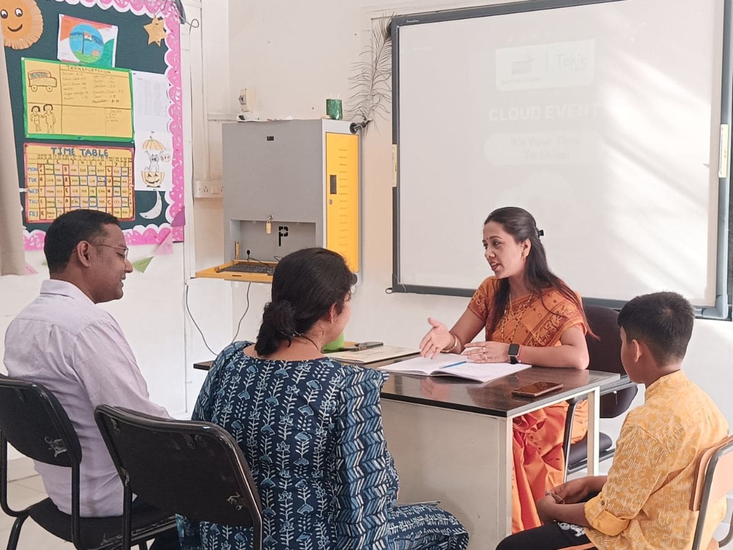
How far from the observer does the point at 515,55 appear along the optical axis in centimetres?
387

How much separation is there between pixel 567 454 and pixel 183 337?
2768mm

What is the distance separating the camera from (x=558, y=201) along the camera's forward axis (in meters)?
3.83

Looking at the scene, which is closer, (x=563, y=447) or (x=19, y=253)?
(x=563, y=447)

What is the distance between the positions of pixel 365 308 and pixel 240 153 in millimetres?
1067

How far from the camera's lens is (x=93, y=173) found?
13.8ft

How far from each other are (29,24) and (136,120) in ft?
2.37

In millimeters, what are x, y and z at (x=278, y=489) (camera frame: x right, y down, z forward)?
(-181, 441, 1741)

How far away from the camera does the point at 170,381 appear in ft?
15.5

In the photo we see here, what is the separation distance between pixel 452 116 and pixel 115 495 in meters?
2.58

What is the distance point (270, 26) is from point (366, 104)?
2.71ft

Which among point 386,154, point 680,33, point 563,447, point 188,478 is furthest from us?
point 386,154

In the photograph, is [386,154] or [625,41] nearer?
[625,41]

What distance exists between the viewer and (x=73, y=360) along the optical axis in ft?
6.78

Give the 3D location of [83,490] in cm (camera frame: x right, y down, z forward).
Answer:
(-70, 54, 211)

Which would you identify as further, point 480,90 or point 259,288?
point 259,288

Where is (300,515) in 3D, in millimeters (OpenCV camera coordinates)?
(-137, 496, 1746)

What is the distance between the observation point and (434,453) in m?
2.23

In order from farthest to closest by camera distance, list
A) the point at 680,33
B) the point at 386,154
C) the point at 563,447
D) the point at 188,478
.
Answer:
the point at 386,154 → the point at 680,33 → the point at 563,447 → the point at 188,478

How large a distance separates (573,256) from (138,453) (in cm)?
252

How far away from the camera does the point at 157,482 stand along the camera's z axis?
5.80 feet

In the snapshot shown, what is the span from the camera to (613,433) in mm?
3748

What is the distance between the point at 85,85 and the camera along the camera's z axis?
4.11 m
